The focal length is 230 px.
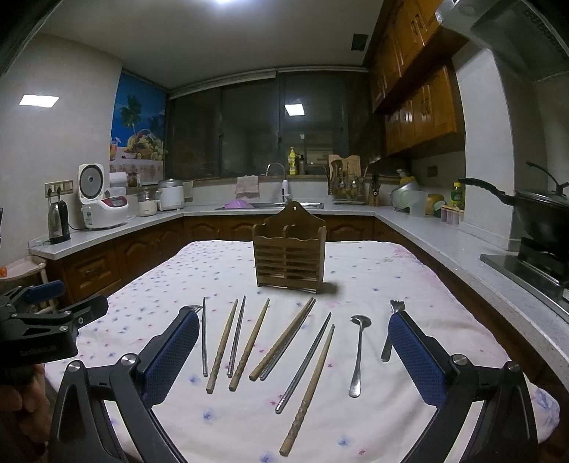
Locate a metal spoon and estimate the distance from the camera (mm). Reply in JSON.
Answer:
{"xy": [357, 354], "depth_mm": 267}

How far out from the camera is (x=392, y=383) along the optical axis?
0.203 meters

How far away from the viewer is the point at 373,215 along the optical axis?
1425 mm

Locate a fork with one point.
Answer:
(397,306)

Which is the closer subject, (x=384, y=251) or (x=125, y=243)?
(x=384, y=251)

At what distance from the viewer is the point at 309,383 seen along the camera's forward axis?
223 millimetres

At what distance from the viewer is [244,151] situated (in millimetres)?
2221

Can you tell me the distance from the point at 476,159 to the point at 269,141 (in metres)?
1.867

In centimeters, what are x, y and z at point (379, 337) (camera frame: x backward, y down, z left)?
(-29.6, 15.9, -14.3)

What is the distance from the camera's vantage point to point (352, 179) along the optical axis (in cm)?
176.8

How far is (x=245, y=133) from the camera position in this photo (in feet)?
7.190

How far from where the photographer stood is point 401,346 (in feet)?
0.275

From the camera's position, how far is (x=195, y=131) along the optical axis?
2256 millimetres

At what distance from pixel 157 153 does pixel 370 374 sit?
8.811 ft

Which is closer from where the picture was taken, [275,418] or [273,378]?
[275,418]

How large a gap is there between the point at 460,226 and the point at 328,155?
58.61 inches

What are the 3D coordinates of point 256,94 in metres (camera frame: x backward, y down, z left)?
(-2.097, -1.465, 0.305)

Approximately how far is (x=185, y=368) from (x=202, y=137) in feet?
8.178

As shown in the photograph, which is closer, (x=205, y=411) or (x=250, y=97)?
(x=205, y=411)
